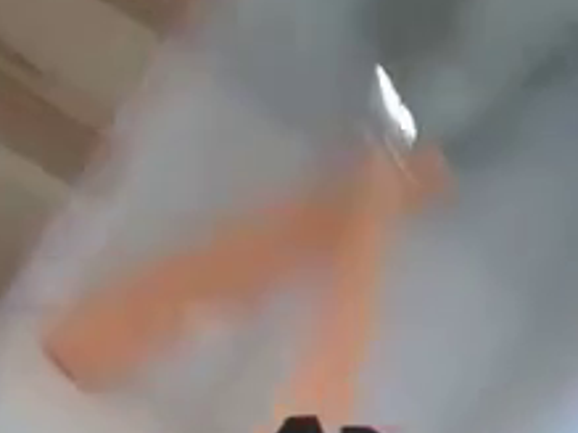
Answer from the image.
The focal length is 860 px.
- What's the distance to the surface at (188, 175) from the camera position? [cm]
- about 22.6 centimeters
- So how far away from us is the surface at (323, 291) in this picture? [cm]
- about 23.7 centimeters
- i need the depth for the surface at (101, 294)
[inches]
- about 8.8 inches
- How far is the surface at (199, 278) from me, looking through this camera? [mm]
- about 230 millimeters
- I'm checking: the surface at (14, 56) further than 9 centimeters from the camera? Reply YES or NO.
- YES
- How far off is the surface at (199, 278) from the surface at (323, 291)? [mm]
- about 35 millimeters
